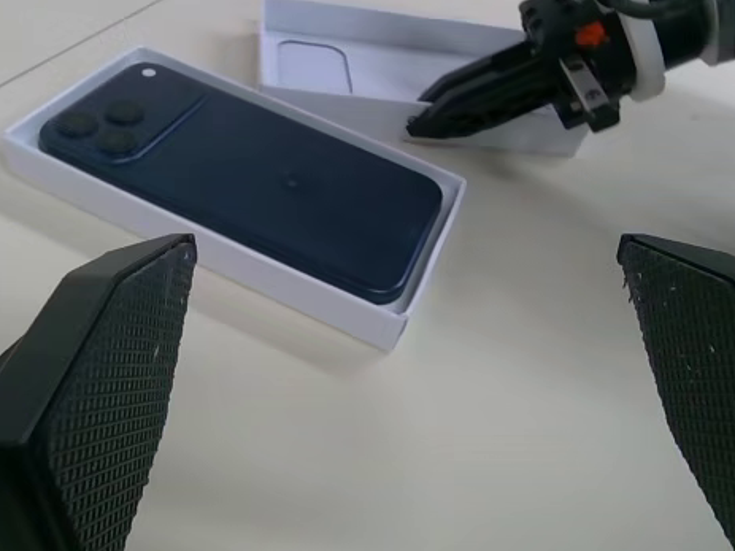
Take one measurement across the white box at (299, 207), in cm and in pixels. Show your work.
Actual span ≈ 16.7 cm
Endpoints: (56, 97), (432, 268)
Span in pixels = √((432 − 56)² + (268 − 97)²) = 413 px
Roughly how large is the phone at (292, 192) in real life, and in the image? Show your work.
Actual span ≈ 15.4 cm
Endpoints: (81, 98), (422, 250)
Span in pixels = √((422 − 81)² + (250 − 98)²) = 373 px
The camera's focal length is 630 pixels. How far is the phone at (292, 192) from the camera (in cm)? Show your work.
Distance from the camera = focal length × actual span / span in pixels = 630 × 15.4 / 373 = 26.0 cm
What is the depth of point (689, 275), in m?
0.083
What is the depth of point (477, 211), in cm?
29.6
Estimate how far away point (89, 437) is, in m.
0.065
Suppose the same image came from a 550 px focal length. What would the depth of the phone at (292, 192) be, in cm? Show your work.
Distance from the camera = focal length × actual span / span in pixels = 550 × 15.4 / 373 = 22.7 cm
